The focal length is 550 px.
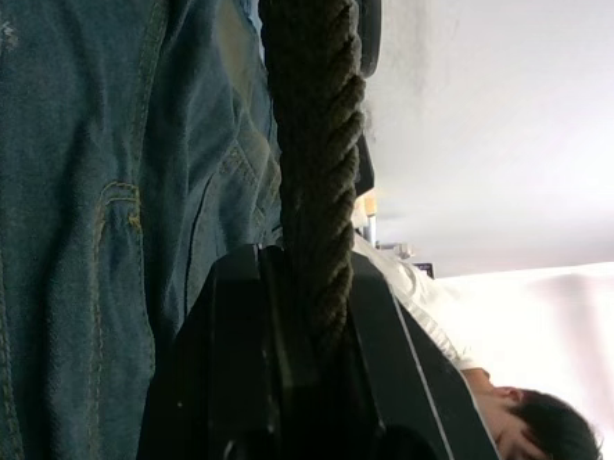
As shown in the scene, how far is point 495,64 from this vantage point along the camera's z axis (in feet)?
3.374

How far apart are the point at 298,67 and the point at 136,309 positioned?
0.159 meters

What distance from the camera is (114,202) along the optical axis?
200 millimetres

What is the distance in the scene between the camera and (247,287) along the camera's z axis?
7.2 centimetres

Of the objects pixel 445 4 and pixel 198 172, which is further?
pixel 445 4

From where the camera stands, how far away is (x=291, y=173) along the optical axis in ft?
0.235

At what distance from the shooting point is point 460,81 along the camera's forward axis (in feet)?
3.509

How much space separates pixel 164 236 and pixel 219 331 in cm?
17.7

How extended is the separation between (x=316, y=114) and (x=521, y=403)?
96.8cm

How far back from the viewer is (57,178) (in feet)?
0.559

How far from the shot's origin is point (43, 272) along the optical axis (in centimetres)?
15.7

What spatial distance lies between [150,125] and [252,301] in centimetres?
19.1

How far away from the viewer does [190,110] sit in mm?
261

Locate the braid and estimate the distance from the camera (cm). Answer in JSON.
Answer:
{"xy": [313, 114], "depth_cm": 6.9}

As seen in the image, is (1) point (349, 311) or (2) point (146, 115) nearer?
(1) point (349, 311)

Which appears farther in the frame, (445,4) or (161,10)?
(445,4)

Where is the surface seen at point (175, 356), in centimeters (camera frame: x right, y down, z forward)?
(-1.6, 1.5, 6.4)

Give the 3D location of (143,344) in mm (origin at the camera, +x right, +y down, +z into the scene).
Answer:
(-62, 43, 201)
